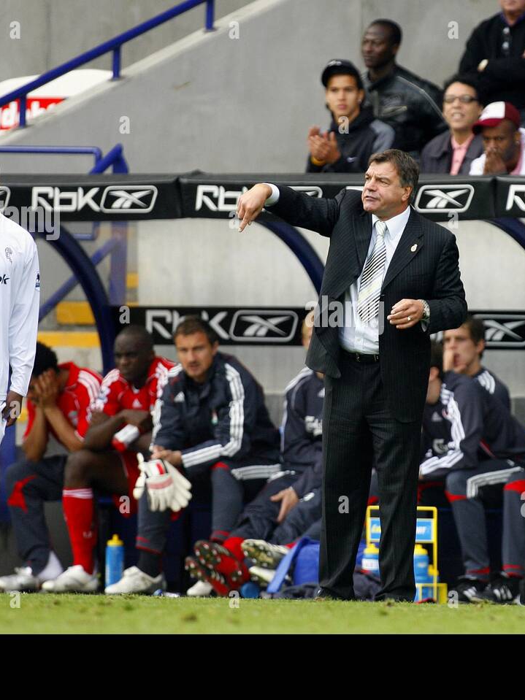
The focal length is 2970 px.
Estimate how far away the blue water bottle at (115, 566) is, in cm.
1825.0
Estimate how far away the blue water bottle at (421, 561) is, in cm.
1679.7
